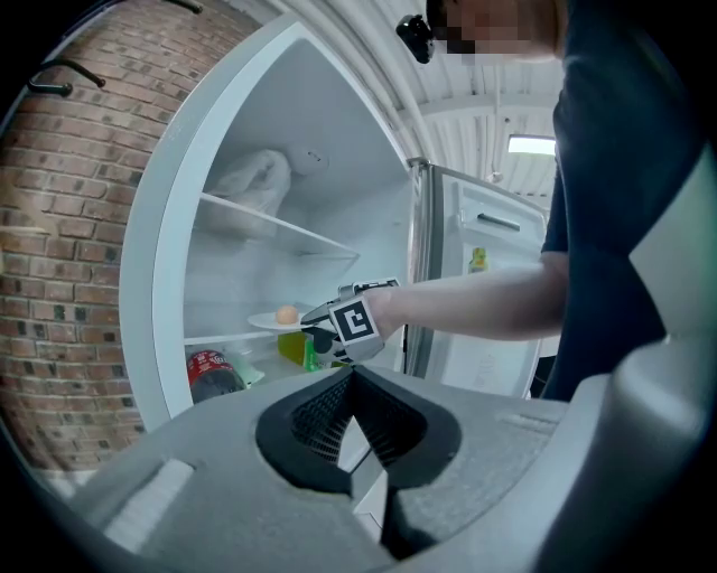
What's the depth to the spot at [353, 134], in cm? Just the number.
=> 28.4
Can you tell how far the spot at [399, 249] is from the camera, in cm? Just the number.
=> 43.3
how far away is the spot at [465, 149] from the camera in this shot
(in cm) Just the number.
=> 150.6
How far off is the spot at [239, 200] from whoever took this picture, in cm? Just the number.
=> 30.4
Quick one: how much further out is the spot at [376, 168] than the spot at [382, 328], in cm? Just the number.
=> 16.1
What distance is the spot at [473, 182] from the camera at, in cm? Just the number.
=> 37.9
